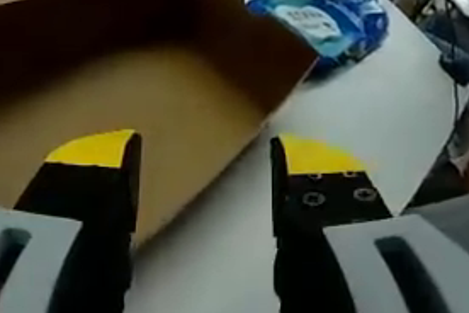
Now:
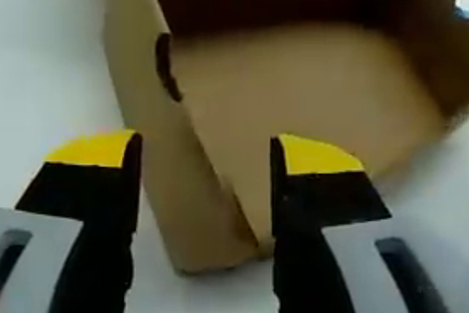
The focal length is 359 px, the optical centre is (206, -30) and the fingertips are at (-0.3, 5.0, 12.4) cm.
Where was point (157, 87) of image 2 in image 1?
out of view
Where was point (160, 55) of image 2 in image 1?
out of view
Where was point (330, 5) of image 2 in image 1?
[122, 33]
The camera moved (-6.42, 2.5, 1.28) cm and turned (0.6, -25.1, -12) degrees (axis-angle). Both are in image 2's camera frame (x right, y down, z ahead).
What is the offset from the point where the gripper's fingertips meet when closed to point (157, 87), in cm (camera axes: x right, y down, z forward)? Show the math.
Same point in image 1: out of view, so can't triangulate
Depth by eye ≈ 13.6 cm
Right of the camera ≈ -2.0 cm
Down from the camera ≈ 4.7 cm
From the fingertips = (right, down, depth) - fingertips = (-2.0, 4.7, 13.6) - (-0.3, 5.0, 12.4) = (-1.7, -0.3, 1.2) cm
Would closing now pinch that exact spot? maybe
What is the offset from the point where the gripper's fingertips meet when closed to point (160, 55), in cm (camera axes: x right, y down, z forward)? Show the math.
Same point in image 1: out of view, so can't triangulate
Depth by eye ≈ 13.4 cm
Right of the camera ≈ -1.8 cm
Down from the camera ≈ 3.3 cm
From the fingertips = (right, down, depth) - fingertips = (-1.8, 3.3, 13.4) - (-0.3, 5.0, 12.4) = (-1.5, -1.7, 1.0) cm
Would closing now pinch that exact spot? maybe
